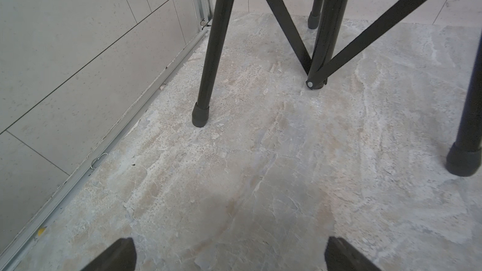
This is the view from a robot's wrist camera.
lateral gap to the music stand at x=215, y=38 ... Left 13 mm.
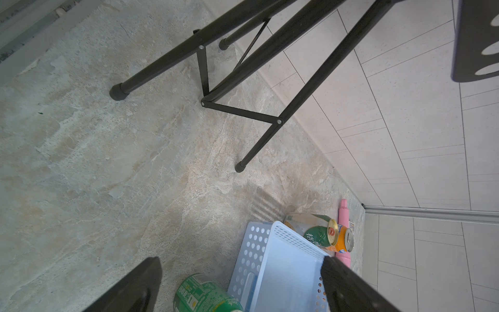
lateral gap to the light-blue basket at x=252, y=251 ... Right 18 mm.
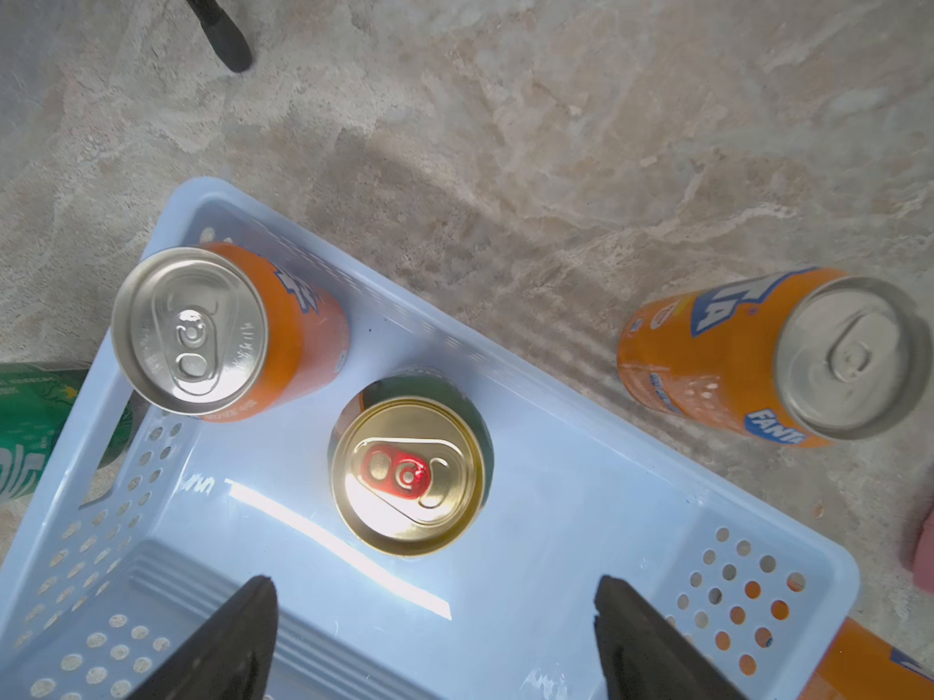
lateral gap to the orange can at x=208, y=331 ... Left 82 mm.
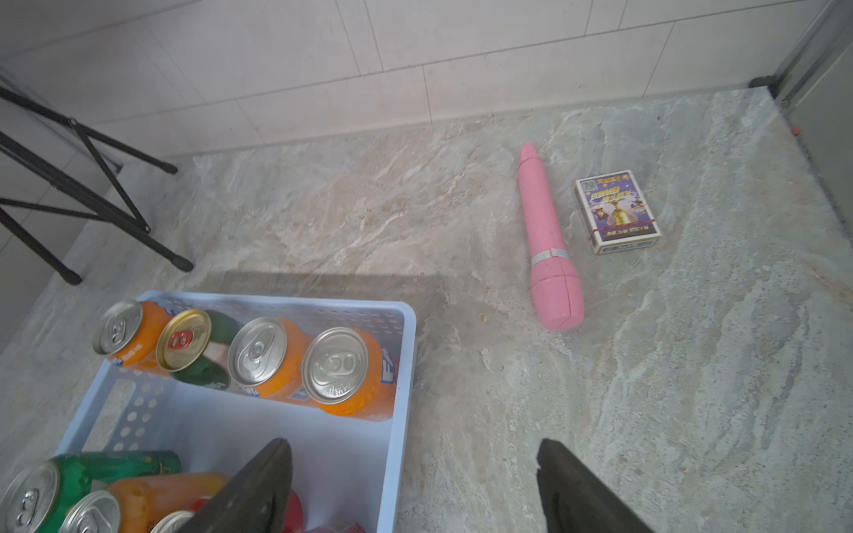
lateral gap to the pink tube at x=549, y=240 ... Right 138 mm.
